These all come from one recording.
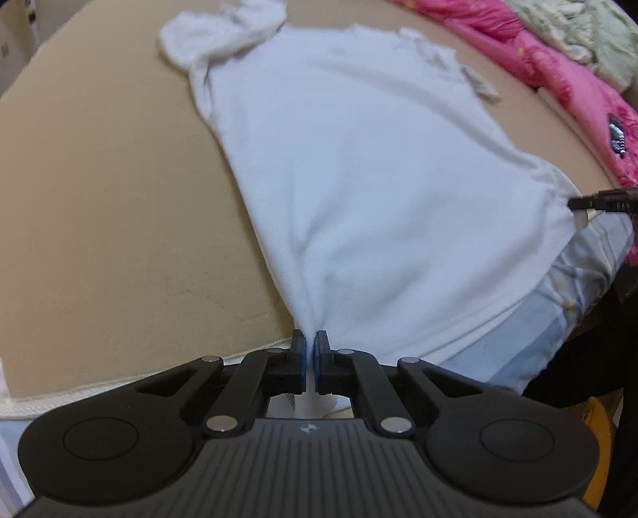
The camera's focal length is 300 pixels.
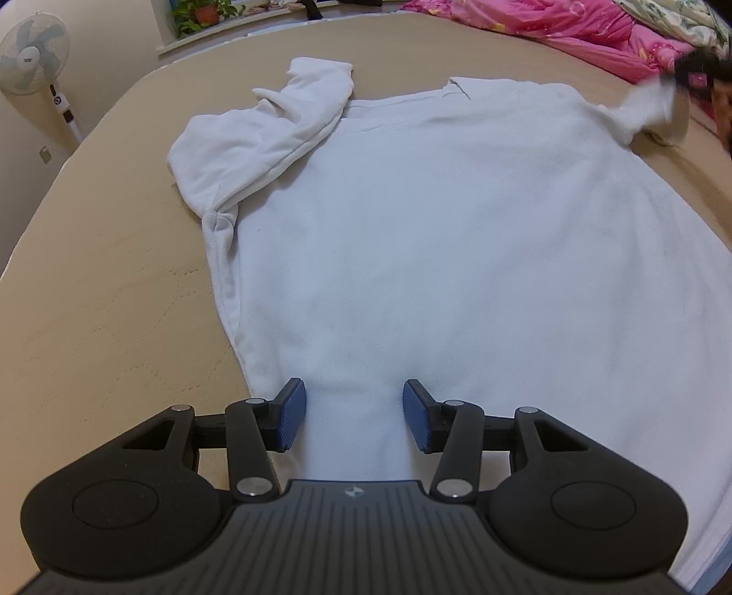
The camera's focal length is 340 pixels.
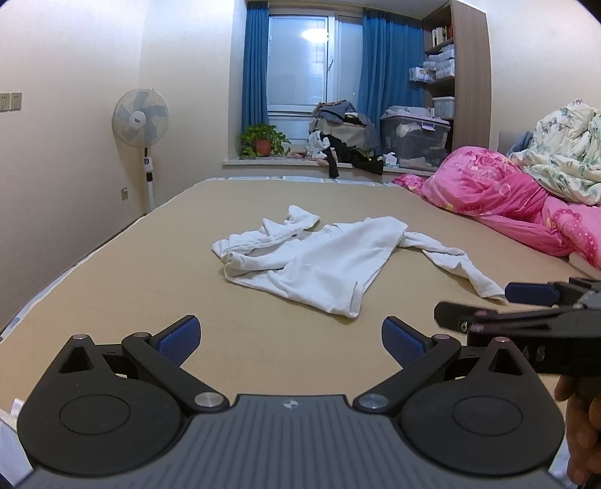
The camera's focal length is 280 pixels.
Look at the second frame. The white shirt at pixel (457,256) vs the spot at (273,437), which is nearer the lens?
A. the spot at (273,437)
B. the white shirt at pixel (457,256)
A
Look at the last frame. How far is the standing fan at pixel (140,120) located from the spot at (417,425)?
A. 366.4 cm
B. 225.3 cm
B
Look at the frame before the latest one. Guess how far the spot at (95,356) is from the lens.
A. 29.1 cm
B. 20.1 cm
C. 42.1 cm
B
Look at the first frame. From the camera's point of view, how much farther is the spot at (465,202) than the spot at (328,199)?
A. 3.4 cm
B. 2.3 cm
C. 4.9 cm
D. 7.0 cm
A
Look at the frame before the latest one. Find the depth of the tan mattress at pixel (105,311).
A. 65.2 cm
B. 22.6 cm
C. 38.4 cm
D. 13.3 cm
B
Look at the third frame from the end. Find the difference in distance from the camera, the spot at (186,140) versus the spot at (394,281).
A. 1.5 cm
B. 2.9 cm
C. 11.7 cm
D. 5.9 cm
D
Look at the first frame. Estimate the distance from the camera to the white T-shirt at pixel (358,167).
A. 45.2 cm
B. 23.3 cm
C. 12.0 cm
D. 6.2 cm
B
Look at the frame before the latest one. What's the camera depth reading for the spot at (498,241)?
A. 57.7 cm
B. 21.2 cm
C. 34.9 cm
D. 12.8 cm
B
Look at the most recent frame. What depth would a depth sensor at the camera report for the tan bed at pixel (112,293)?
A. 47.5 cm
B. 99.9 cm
A
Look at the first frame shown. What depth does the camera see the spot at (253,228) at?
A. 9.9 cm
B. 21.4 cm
B
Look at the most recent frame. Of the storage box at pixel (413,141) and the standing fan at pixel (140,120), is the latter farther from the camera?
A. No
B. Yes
A
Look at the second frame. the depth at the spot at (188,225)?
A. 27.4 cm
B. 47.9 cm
A
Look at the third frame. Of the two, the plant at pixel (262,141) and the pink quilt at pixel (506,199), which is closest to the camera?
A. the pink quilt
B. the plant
A
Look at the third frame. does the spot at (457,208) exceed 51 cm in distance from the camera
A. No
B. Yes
B
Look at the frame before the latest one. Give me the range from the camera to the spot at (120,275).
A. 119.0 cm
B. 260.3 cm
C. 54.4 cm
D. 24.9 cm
D
